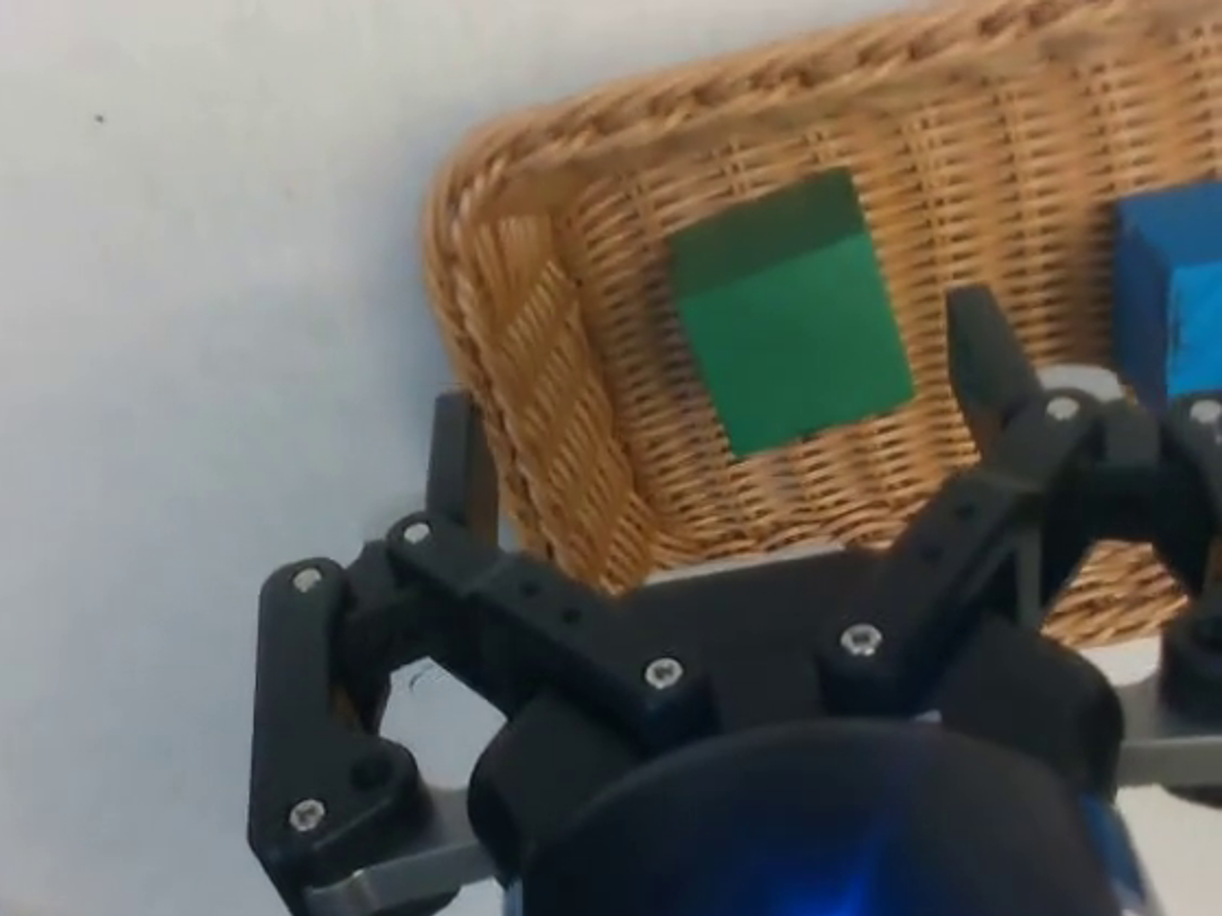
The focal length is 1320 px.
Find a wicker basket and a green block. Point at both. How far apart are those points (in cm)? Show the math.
Wicker basket: pixel (503, 372), depth: about 35.3 cm
Green block: pixel (790, 309), depth: about 33.0 cm
Gap across the image: about 7.2 cm
Depth gap = 35.3 - 33.0 = 2.3 cm
Distance = sqrt(gap across the image^2 + depth gap^2) = sqrt(7.2^2 + 2.3^2) = 7.6 cm
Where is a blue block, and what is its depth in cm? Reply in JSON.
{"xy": [1175, 285], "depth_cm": 32.7}
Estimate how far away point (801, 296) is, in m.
0.33
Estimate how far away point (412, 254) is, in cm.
40.0
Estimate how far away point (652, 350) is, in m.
0.40
